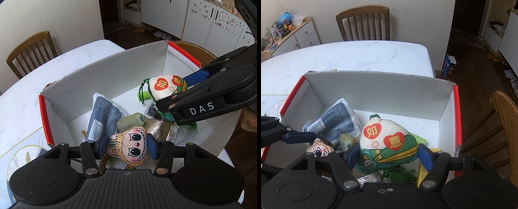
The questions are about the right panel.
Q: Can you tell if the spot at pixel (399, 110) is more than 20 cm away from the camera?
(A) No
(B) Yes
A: B
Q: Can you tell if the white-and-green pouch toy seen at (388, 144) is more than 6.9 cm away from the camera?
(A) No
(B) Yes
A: B
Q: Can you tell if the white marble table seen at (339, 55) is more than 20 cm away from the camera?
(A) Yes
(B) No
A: A
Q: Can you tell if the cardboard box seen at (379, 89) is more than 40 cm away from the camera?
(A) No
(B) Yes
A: A
